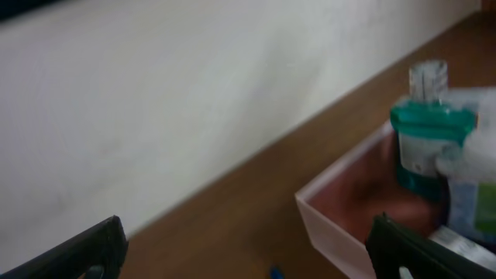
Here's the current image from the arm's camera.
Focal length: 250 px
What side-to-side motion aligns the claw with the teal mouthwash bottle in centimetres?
19.8 centimeters right
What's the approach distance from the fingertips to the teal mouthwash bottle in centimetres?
about 17.7 centimeters
